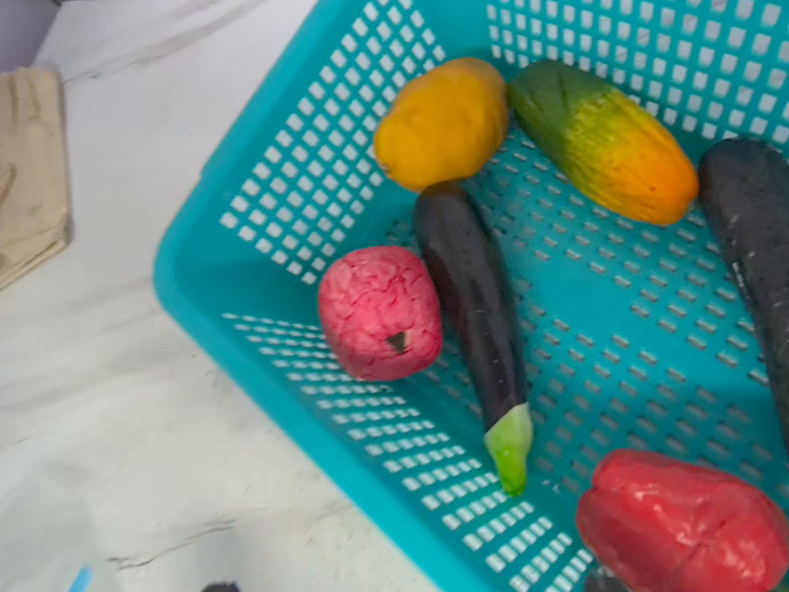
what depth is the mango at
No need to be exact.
31 centimetres
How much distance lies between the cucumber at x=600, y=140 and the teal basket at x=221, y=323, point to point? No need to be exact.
21 centimetres
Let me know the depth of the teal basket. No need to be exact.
27 centimetres
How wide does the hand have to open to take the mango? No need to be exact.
8 centimetres
